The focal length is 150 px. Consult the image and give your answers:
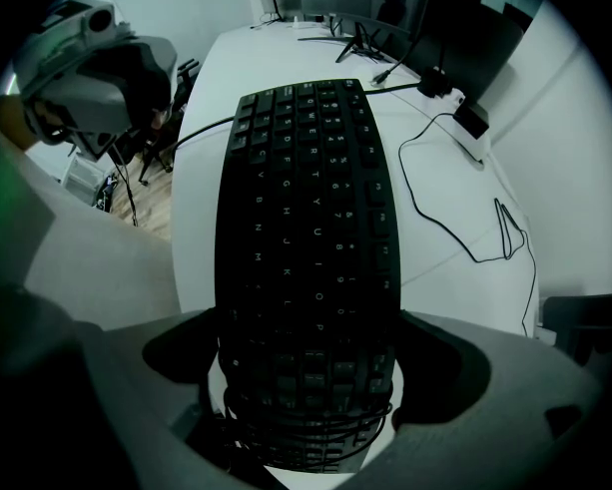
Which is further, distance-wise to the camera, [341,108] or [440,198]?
[440,198]

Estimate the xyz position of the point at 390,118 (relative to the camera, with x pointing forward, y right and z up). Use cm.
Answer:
(16.7, 13.0, 19.1)

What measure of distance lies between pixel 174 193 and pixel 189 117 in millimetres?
184

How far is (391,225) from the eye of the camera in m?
0.097

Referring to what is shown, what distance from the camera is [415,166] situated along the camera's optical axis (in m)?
0.151

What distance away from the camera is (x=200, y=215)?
0.486ft

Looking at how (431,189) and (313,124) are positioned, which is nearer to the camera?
(313,124)

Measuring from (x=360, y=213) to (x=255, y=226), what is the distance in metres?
0.075

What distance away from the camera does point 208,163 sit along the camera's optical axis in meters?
0.160

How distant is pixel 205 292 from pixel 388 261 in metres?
0.168

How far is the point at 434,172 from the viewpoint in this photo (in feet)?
0.491

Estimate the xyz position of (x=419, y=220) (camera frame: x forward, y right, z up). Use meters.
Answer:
(0.140, 0.124, 0.026)

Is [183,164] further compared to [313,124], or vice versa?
[183,164]

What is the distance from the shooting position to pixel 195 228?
5.74 inches

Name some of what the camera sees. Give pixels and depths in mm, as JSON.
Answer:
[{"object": "keyboard", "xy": [307, 217], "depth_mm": 100}]

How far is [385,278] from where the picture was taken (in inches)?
3.67

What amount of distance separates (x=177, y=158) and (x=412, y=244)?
1.106 ft

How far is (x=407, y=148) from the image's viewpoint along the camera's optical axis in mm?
156
